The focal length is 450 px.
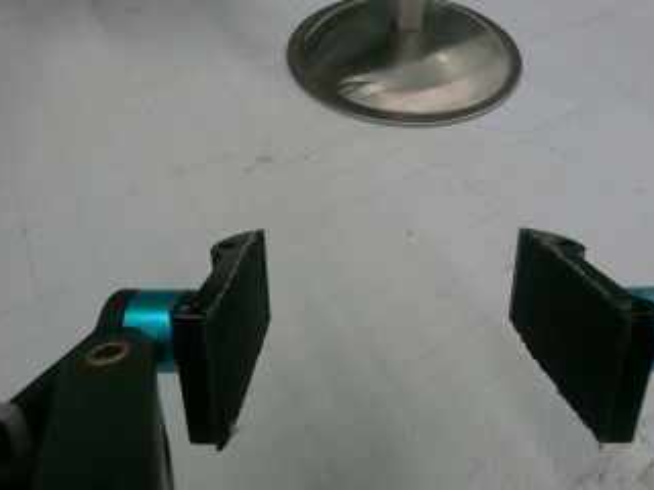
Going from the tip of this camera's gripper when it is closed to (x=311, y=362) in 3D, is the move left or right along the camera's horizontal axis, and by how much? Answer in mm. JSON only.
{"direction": "left", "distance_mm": 19}

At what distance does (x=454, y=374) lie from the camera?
0.158 metres

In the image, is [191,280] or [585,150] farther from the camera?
[585,150]

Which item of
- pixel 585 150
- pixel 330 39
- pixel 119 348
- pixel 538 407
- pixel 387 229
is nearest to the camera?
pixel 119 348

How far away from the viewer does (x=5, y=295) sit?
0.184 metres

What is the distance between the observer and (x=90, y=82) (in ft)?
0.883

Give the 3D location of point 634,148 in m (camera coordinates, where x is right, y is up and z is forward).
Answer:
(0.162, 0.051, 0.226)

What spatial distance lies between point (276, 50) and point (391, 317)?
0.658 ft

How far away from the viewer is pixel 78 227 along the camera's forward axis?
204 mm

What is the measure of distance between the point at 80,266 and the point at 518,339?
18.0cm

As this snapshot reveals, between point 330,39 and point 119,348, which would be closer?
point 119,348

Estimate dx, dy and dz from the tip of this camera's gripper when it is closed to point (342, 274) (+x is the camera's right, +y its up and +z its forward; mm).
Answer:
(-7, -6, 73)

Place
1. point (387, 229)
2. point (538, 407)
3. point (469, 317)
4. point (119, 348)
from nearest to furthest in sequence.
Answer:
point (119, 348) → point (538, 407) → point (469, 317) → point (387, 229)

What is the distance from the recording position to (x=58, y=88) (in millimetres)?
267

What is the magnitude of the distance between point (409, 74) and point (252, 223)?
134 mm

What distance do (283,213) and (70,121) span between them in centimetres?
13.9

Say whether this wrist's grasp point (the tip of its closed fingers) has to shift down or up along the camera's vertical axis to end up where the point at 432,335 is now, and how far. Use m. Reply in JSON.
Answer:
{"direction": "down", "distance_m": 0.028}

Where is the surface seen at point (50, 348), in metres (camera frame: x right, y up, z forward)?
(-0.103, -0.039, 0.170)

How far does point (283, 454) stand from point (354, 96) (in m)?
0.188

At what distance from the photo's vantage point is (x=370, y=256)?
190 mm

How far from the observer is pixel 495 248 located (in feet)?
0.625

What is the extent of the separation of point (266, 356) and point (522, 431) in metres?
0.092

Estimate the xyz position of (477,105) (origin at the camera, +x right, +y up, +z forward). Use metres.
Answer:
(0.084, 0.078, 0.245)

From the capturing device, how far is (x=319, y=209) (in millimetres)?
206

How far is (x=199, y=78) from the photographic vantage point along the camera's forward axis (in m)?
0.270

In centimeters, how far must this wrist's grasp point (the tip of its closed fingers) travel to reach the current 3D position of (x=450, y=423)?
7.1

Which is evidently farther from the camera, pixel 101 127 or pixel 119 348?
pixel 101 127
